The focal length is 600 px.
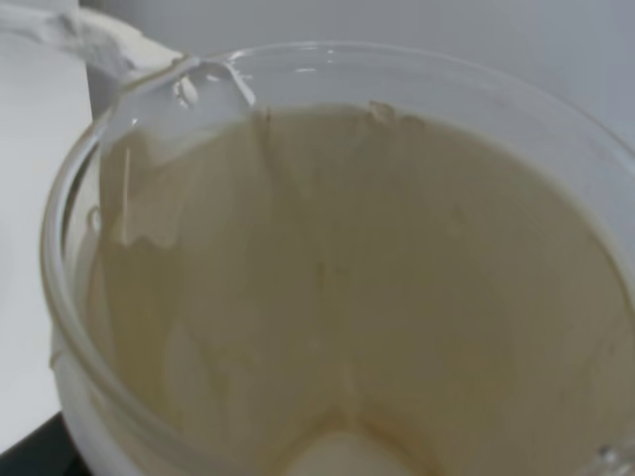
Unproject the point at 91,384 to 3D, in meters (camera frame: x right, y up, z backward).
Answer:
(-0.037, -0.023, -0.098)

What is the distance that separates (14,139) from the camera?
0.793ft

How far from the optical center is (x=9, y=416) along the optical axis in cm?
25.4

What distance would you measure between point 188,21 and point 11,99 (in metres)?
0.115

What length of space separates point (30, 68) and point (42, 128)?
0.078ft

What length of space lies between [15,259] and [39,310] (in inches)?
1.05

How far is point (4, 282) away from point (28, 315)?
0.065 feet

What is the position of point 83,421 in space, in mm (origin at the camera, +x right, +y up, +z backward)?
(-33, -26, -87)

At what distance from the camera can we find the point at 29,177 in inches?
9.83

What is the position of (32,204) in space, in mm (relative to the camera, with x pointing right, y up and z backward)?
(-119, 14, -253)

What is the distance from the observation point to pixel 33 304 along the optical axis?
0.854 feet

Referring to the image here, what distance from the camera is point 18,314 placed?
0.835ft

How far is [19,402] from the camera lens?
0.257m

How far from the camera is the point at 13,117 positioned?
0.240m

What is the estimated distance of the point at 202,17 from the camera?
0.322 m

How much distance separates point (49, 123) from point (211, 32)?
0.110 meters

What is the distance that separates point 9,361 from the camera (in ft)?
0.829
